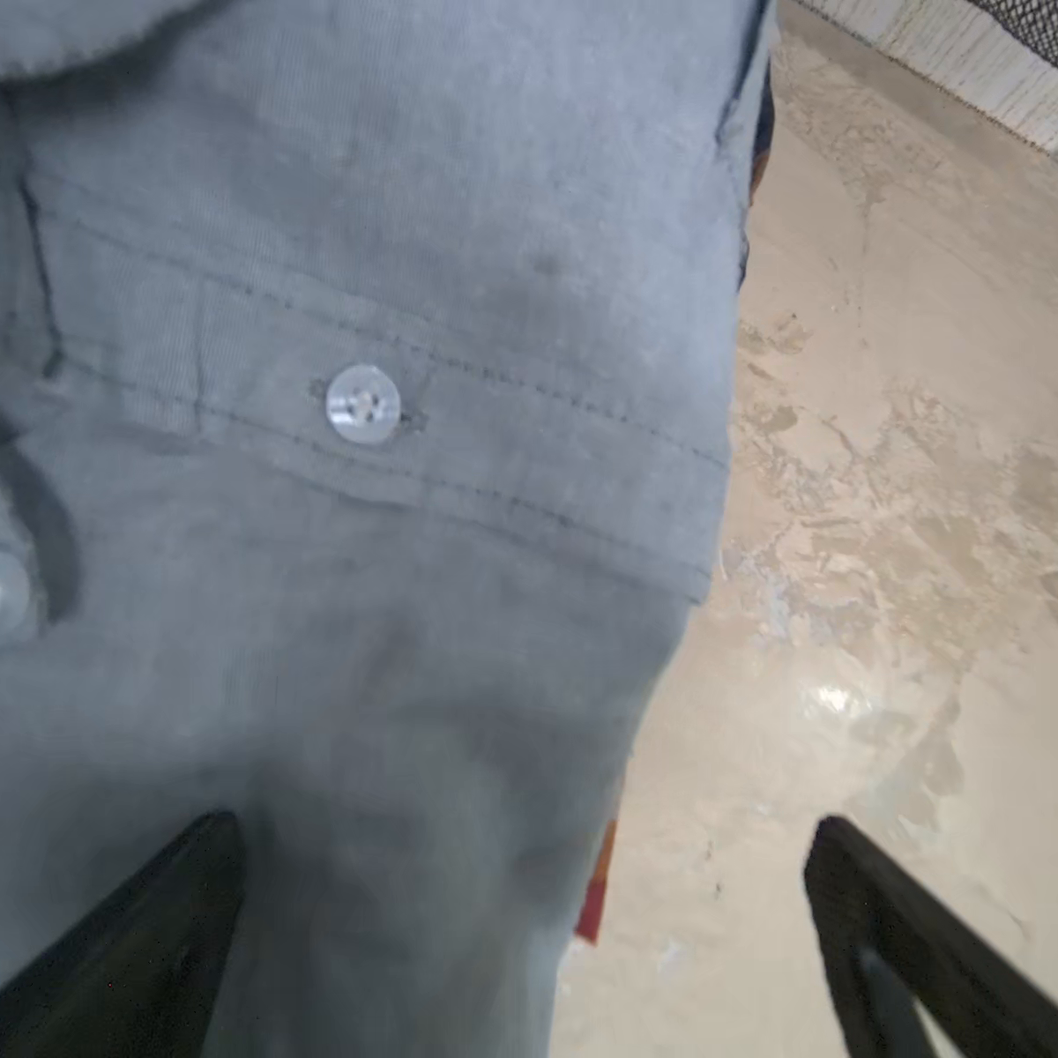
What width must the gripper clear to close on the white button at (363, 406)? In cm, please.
~1.4 cm
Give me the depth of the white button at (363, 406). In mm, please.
~106 mm
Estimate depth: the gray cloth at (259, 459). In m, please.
~0.102 m
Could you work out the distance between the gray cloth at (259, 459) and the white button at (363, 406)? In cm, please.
~2.0 cm
